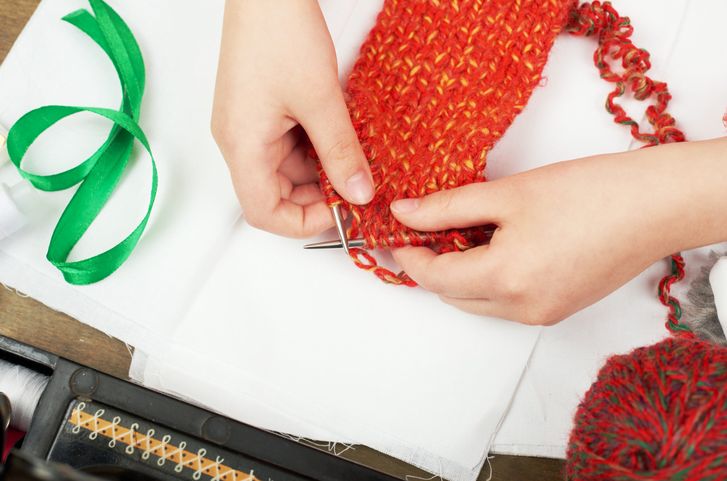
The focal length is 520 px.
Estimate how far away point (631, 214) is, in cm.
23.2
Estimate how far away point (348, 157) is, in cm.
24.5
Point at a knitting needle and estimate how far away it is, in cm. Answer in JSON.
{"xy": [361, 241], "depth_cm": 26.8}
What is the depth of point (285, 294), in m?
0.288
